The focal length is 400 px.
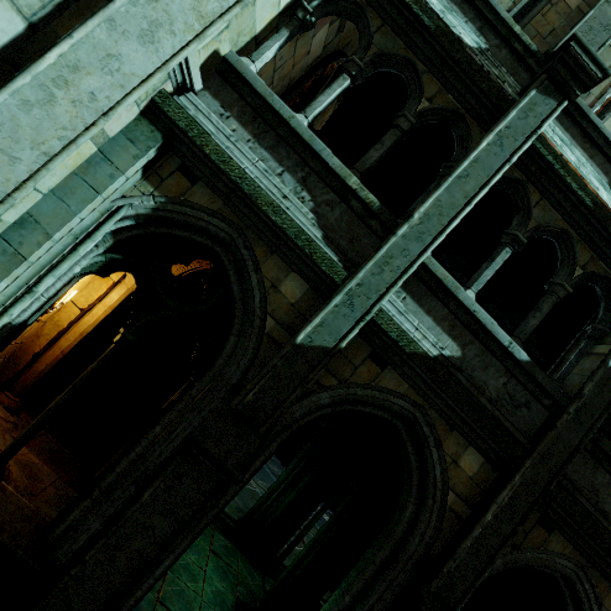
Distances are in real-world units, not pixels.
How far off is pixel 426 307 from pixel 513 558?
3520 millimetres

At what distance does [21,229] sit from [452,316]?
506 cm

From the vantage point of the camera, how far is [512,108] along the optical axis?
509cm

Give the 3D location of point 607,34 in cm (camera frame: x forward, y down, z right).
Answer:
(699, -482, 539)

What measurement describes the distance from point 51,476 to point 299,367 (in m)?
5.00

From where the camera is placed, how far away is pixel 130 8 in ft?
10.6

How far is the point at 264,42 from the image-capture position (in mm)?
5473

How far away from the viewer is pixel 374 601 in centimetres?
481

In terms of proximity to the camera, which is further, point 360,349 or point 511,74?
point 511,74

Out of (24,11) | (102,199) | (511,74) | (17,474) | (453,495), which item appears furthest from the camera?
(511,74)

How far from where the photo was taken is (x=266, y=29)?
17.3 feet

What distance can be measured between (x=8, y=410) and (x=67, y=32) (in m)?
6.19

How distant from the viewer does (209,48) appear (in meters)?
4.65

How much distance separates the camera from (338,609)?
489cm

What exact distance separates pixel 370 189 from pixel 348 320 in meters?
7.15

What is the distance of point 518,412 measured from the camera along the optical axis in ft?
16.8

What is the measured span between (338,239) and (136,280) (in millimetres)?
2511

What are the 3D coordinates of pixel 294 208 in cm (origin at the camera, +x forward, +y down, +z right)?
(479, -116, -11)

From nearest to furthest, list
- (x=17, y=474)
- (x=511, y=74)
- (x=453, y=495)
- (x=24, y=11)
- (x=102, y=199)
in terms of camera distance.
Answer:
(x=24, y=11), (x=102, y=199), (x=453, y=495), (x=17, y=474), (x=511, y=74)

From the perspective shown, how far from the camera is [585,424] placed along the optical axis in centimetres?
499

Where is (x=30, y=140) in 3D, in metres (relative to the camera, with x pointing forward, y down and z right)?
(3.22, -1.30, -2.16)

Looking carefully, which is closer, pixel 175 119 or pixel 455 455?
pixel 175 119

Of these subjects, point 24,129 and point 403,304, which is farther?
point 403,304
